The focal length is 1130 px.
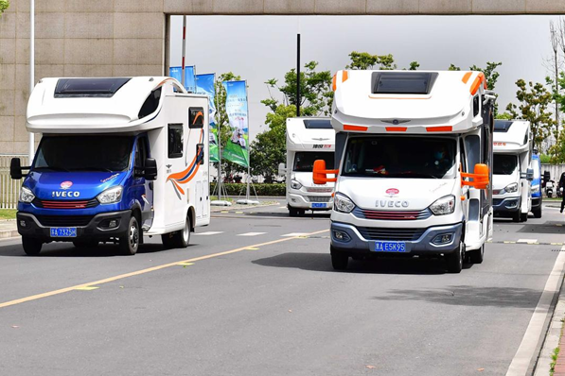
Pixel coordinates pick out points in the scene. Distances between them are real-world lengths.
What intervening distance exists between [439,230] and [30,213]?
23.2 ft

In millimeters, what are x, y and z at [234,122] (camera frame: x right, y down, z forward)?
(-1969, -2683, 45953)

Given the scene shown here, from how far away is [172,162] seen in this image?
2129 cm

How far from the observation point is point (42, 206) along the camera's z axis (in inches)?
755

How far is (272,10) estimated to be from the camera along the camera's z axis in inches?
1351

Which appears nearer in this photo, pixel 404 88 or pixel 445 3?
pixel 404 88

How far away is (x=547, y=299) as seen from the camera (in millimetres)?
14111

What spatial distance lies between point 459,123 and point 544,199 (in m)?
53.7

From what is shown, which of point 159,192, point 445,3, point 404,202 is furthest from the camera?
point 445,3

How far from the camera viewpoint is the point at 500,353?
32.4ft

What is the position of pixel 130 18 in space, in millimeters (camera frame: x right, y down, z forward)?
(-4858, -5417, 35901)

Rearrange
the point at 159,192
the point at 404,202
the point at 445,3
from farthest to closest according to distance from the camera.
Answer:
the point at 445,3, the point at 159,192, the point at 404,202

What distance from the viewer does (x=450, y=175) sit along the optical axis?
17.5 m

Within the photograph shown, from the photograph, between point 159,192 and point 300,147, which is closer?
point 159,192

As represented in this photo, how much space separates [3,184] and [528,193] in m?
17.5

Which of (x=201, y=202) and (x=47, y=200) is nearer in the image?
(x=47, y=200)

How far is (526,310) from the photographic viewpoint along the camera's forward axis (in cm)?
1298

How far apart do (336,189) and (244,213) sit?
2425 cm

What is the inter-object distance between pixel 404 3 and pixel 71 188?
17338 mm

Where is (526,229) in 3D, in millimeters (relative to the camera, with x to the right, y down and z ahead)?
(7041, 1187, 32531)

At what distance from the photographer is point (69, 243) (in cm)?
2353

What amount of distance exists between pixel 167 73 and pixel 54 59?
3700mm

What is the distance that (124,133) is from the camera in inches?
792
